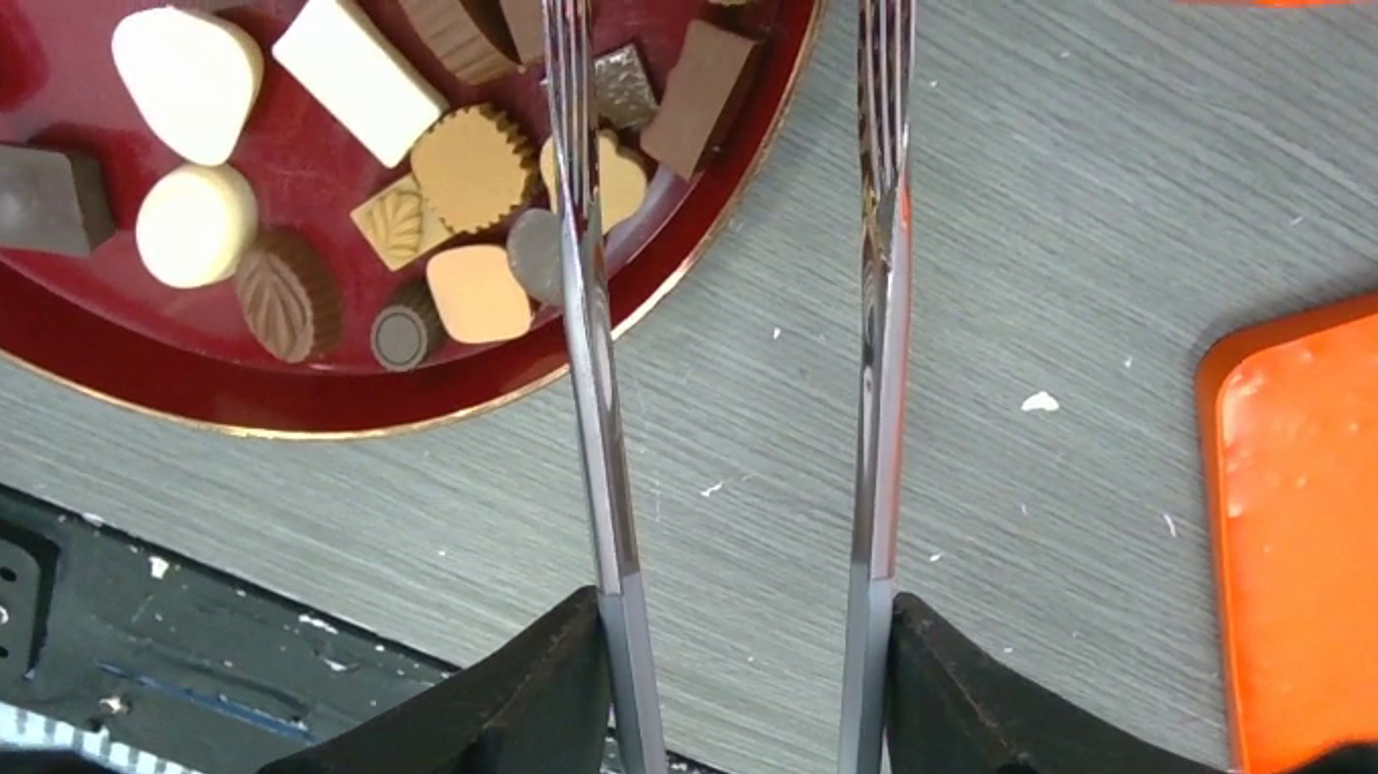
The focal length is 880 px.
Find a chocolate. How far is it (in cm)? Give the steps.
Position in the image: (37, 183)
Edge pixels: (30, 251), (41, 148)
Apparent size = √((41 - 30)² + (251 - 148)²) = 104 px
Actual size ≈ 2.8 cm
Depth = focal length × actual size / apparent size = 880 × 2.8 / 104 = 23.7 cm
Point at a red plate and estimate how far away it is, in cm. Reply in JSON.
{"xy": [145, 344], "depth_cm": 26.3}
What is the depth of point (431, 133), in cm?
21.5
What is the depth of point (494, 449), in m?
0.285
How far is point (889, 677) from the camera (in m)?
0.133
